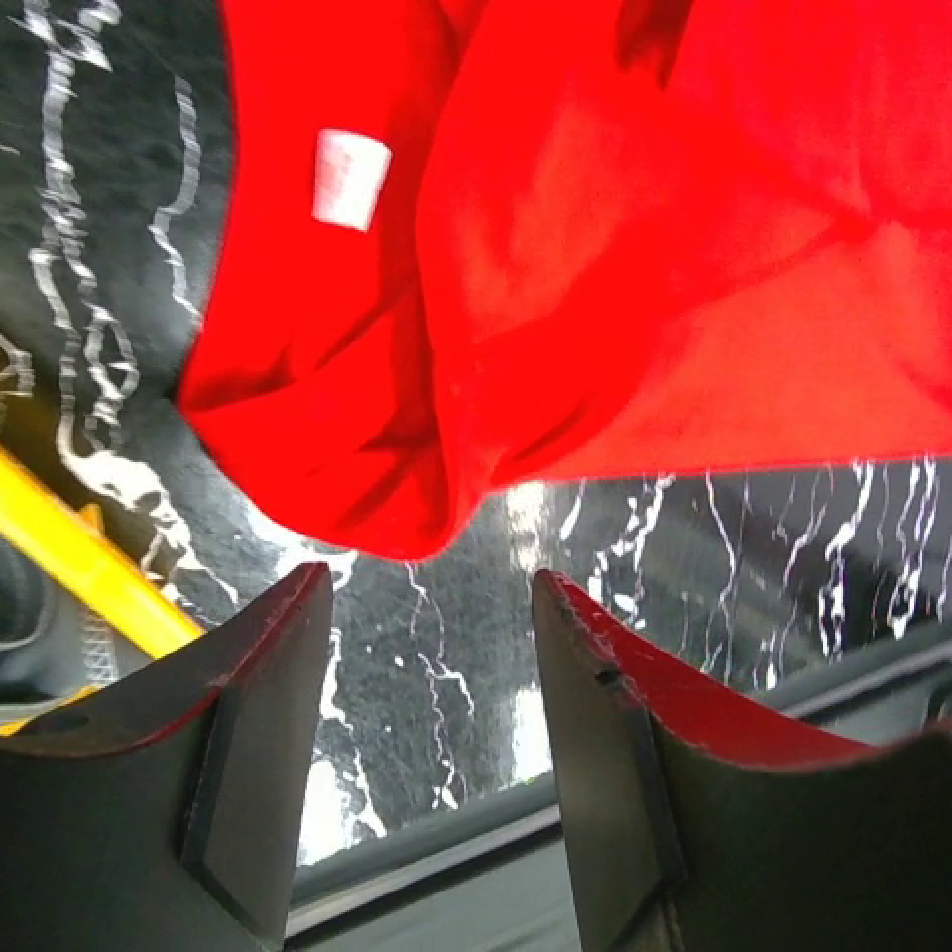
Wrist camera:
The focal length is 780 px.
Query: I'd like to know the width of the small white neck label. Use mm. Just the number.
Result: 19
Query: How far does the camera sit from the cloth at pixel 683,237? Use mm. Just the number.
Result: 297
